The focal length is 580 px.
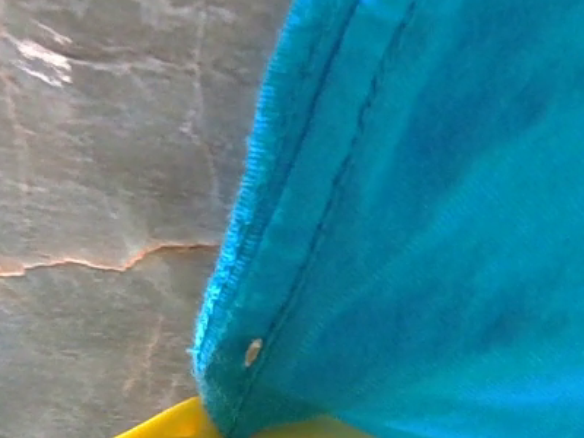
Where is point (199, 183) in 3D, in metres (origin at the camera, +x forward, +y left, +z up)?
(0.075, 0.012, 0.005)

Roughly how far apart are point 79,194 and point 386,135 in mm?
40

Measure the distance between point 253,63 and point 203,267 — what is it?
0.032 metres

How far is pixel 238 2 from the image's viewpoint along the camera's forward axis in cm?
6.2

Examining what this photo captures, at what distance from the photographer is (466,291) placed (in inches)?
3.34

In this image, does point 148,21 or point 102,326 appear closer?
point 148,21

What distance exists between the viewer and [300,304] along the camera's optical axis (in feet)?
0.257

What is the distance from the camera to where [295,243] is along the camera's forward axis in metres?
0.074

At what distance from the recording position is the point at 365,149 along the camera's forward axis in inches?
2.72

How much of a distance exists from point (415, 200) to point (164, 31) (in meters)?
0.037

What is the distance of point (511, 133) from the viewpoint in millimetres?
73

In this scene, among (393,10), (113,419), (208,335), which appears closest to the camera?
(393,10)

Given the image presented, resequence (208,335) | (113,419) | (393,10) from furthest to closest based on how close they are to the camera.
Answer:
(113,419) > (208,335) > (393,10)

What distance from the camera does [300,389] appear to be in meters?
0.086

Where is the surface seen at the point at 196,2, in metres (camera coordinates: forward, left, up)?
(0.061, 0.010, 0.024)

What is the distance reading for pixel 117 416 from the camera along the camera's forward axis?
104 mm

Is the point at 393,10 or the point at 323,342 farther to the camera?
the point at 323,342

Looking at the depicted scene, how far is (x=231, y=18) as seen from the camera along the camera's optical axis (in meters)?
0.062

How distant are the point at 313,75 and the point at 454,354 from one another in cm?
5.0

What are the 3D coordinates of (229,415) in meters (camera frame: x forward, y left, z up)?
(0.080, 0.009, -0.027)
